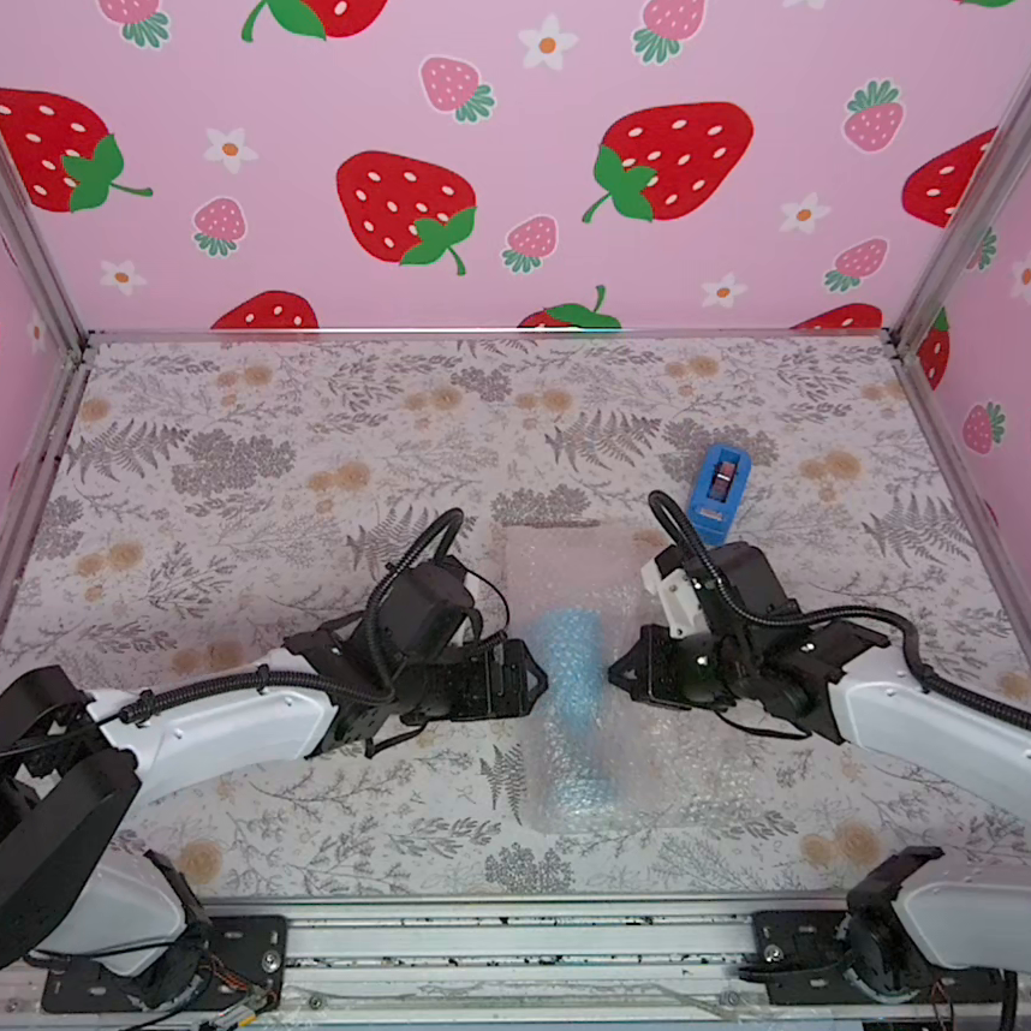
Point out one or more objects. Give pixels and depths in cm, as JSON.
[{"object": "aluminium rail frame", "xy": [413, 959], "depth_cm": 77.0}]
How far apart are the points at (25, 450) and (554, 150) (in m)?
0.79
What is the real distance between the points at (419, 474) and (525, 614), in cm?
26.7
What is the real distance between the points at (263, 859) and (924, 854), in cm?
55.9
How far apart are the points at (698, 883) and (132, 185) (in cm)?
98.9
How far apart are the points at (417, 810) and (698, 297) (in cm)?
77.2
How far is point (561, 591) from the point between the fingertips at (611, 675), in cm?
9.4
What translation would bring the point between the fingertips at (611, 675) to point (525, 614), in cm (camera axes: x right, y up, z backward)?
-8.3, 5.6, -2.0
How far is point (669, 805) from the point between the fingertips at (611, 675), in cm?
13.0
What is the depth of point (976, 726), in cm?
52.7
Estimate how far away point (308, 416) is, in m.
1.15
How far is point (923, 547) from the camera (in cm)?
102.8
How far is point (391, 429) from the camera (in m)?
1.14
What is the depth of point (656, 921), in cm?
78.9
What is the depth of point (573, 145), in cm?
106.2
